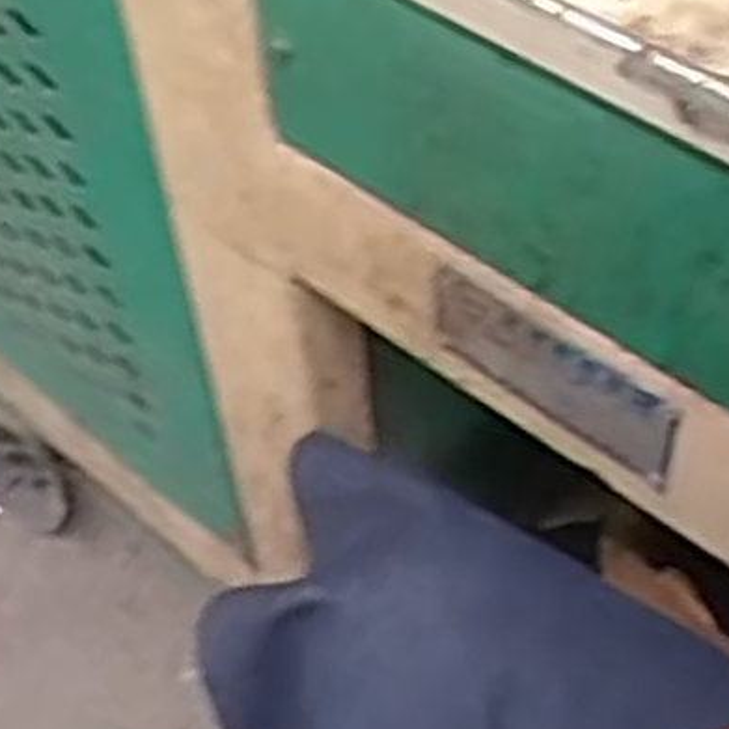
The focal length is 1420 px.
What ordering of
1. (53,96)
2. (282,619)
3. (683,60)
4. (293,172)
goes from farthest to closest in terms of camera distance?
(53,96), (293,172), (282,619), (683,60)

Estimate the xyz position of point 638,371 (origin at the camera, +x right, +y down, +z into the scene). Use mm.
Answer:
(111, 3, 575)

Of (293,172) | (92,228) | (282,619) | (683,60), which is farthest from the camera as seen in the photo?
(92,228)

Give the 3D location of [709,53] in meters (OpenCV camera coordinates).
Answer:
(0.113, -0.102, 0.457)

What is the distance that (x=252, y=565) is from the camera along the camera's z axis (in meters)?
1.113

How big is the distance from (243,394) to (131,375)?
0.146 m

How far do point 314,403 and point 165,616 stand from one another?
0.545 meters

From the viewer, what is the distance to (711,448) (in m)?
0.576

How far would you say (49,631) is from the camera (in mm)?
1347

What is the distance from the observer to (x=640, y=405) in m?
0.589

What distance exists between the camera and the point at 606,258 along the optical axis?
538 mm

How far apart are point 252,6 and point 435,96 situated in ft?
0.320

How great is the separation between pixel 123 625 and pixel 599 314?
0.868 meters

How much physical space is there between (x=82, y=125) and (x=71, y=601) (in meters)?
0.677

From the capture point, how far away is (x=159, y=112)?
2.331 feet

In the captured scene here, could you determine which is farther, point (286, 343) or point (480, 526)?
point (286, 343)

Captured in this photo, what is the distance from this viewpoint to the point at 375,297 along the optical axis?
68.1 centimetres

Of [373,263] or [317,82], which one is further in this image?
[373,263]

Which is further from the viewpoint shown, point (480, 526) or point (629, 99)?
point (480, 526)

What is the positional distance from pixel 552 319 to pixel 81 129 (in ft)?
1.107

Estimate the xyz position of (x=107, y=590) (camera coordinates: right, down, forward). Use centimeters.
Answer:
(-24.3, 21.2, 135.3)

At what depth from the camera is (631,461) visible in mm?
619

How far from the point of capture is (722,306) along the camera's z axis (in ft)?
1.682
